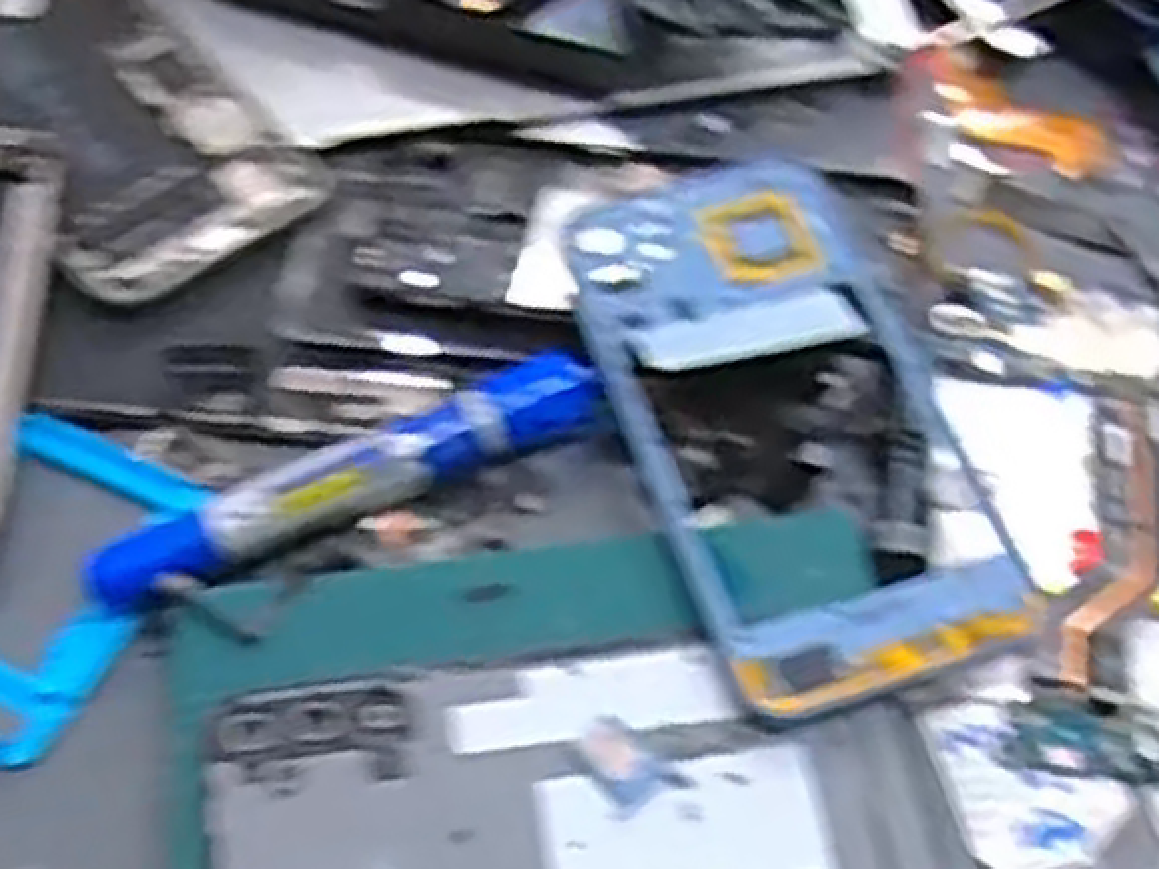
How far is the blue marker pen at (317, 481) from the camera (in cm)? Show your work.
Opposite edges: (85, 582), (602, 380)
Physical span across the view ≈ 13.9 cm
Apparent span = sqrt((602 - 85)^2 + (582 - 380)^2) = 555 px
Focal length ≈ 1600 px
Depth = focal length * physical span / apparent span = 1600 * 13.9 / 555 = 40.1 cm
